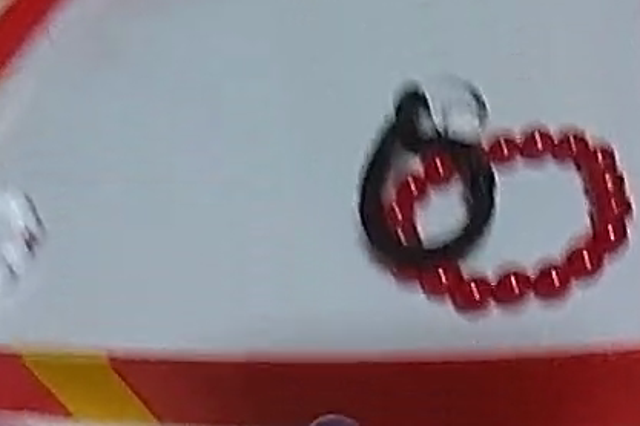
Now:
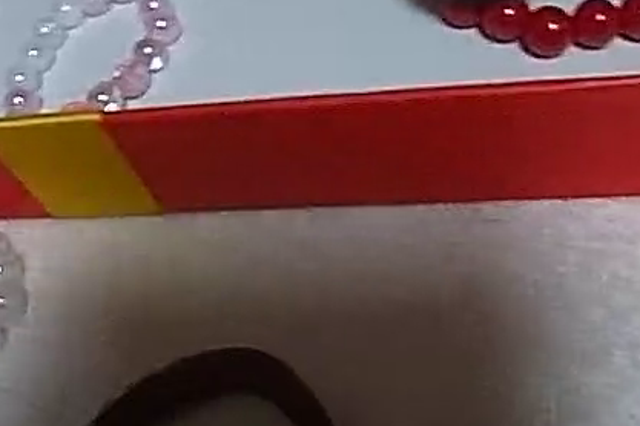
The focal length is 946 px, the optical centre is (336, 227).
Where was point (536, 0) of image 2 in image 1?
[468, 266]
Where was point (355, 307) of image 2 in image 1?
out of view
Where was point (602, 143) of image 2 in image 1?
[487, 399]
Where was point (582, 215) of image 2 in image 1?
out of view
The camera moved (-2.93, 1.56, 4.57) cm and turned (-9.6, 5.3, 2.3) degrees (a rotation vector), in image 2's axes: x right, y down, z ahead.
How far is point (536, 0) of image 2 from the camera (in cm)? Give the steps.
Match in image 1: (468, 266)
Lens distortion: too large to triangulate
Depth by eye: about 18.7 cm
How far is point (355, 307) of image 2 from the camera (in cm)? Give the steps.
Match in image 1: out of view, so can't triangulate
Depth by eye: about 15.8 cm
